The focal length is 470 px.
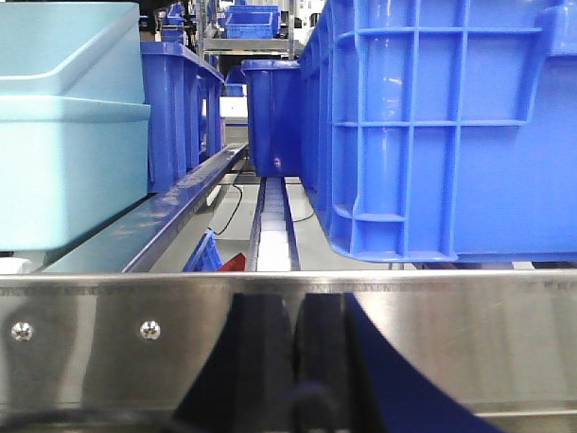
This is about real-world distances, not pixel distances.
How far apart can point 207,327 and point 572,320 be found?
170 millimetres

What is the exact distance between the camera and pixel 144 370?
21.4 centimetres

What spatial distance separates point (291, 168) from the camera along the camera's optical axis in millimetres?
694

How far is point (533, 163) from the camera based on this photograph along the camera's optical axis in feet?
0.893

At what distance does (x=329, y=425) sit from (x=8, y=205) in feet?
0.962

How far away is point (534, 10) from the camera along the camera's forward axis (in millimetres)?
246

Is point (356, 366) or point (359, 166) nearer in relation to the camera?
point (356, 366)

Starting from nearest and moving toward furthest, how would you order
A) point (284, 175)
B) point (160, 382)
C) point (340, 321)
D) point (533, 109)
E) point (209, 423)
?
point (209, 423), point (340, 321), point (160, 382), point (533, 109), point (284, 175)

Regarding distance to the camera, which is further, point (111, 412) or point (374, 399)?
point (111, 412)

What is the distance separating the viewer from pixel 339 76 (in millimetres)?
275

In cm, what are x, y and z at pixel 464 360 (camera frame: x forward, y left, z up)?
(21.9, -8.2, -6.7)

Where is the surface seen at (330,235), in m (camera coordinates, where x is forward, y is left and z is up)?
(0.309, -0.028, -0.013)

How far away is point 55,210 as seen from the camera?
1.028 ft

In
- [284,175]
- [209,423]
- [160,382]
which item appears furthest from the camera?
[284,175]

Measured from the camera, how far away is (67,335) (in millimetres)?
215

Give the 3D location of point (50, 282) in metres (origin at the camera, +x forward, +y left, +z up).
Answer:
(0.215, 0.108, -0.030)

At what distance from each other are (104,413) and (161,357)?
0.116 feet

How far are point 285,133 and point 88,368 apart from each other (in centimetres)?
51.2

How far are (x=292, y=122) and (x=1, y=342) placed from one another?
52.1 centimetres

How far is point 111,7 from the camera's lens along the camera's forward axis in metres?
0.454

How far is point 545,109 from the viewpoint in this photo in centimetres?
26.3

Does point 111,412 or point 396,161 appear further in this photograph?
point 396,161

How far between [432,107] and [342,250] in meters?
0.100
